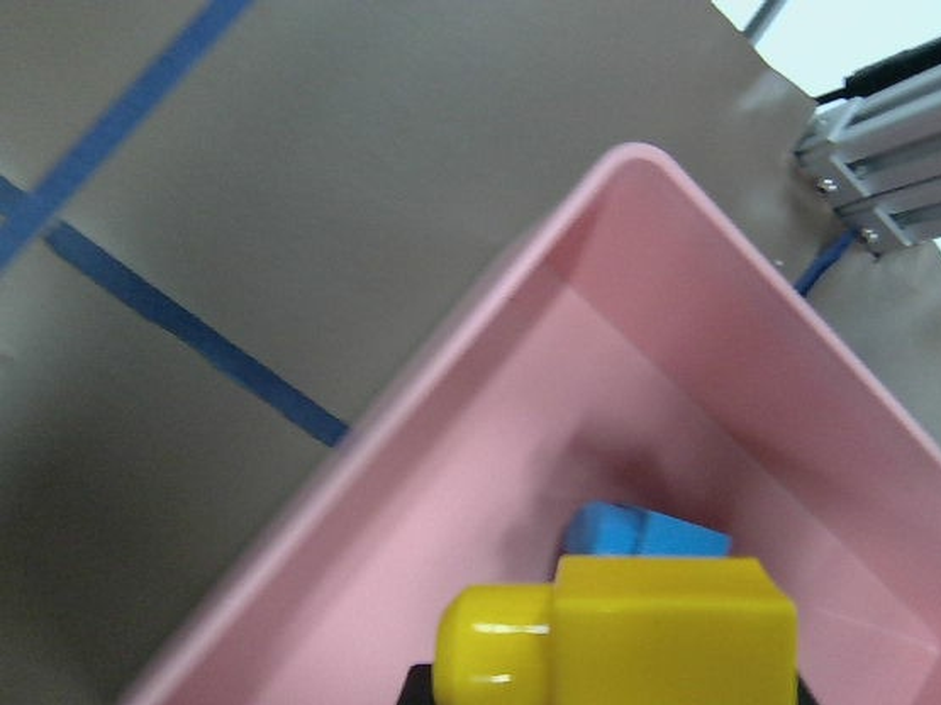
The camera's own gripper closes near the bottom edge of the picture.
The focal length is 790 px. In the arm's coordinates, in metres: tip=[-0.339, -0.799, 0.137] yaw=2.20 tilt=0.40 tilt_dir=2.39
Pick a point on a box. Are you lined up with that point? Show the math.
Box: at (631, 360)
Where the gripper would land: (608, 691)
Offset right in the picture ≈ 0.078 m
Offset up in the picture ≈ 0.070 m
Picture right, in the arm's axes = (cos(yaw), sin(yaw)) = (cos(2.20), sin(2.20)) = (-0.589, 0.808)
Picture up, in the arm's axes = (-sin(yaw), cos(yaw)) = (-0.808, -0.589)
Move = offset right * picture right + offset up * picture up = 0.078 * (-0.589, 0.808) + 0.070 * (-0.808, -0.589) = (-0.103, 0.022) m
Goal = tip + move = (-0.339, -0.799) + (-0.103, 0.022) = (-0.442, -0.777) m
Distance to move = sqrt((-0.103)^2 + 0.022^2) = 0.105 m
Lined up (within 0.02 m)? 0.105 >= 0.02, so no
